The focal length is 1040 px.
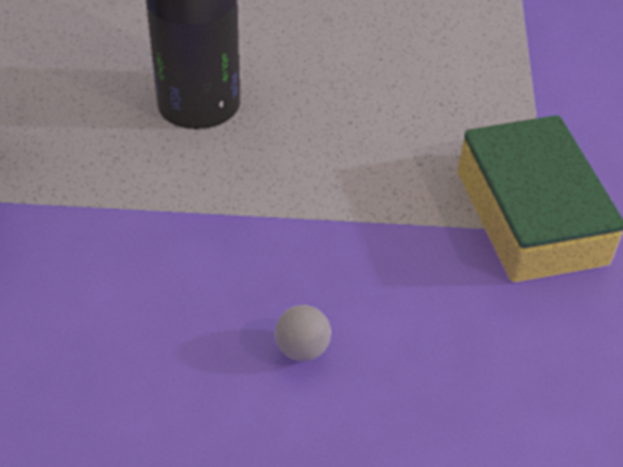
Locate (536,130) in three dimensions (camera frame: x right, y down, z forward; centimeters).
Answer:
(13.0, -5.9, 61.9)

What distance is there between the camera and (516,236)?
566mm

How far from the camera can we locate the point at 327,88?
693 millimetres

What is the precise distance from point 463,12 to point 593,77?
10.4 centimetres

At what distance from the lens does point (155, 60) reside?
2.094 ft

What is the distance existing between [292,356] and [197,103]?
0.633 ft

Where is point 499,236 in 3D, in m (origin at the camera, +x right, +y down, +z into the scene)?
(0.104, 0.002, 0.590)

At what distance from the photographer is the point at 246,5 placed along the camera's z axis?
2.468 feet

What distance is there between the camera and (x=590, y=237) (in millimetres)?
573

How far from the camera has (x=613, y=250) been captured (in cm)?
58.6

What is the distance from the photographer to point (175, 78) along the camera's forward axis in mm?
635

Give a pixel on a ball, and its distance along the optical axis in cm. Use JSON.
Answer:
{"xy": [302, 333], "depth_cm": 52.7}

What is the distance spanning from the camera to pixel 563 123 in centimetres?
62.3

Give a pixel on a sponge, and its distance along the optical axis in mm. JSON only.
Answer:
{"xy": [538, 198], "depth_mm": 582}
